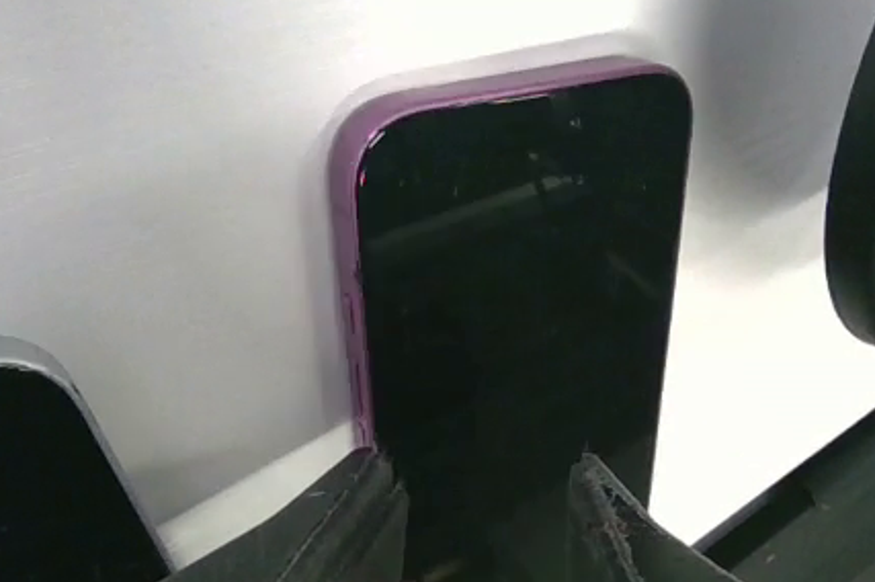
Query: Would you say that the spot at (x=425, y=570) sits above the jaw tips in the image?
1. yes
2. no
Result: 2
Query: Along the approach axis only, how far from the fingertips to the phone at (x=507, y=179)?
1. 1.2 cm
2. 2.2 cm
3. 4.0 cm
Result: 3
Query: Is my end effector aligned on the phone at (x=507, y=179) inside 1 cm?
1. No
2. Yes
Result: 1
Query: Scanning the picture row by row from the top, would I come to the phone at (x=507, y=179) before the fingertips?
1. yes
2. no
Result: 1
